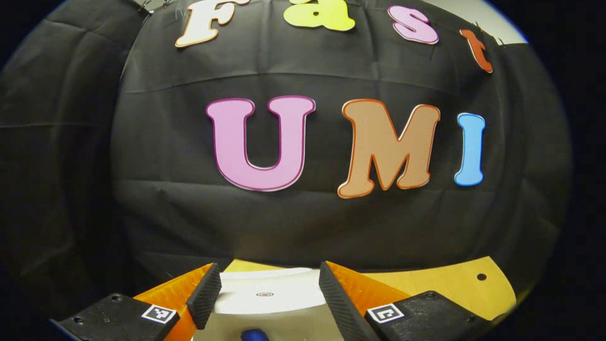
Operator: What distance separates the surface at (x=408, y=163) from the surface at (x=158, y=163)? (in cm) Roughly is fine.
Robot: The distance is about 79 centimeters.
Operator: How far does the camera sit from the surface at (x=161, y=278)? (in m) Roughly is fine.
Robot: About 0.61 meters.
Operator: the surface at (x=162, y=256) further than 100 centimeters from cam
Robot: Nope
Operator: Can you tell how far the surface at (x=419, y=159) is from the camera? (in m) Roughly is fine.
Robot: That's 0.54 meters.
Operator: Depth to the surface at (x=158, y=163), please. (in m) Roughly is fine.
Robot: It's roughly 0.53 meters from the lens.
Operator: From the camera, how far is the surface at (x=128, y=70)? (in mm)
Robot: Around 459 millimeters.
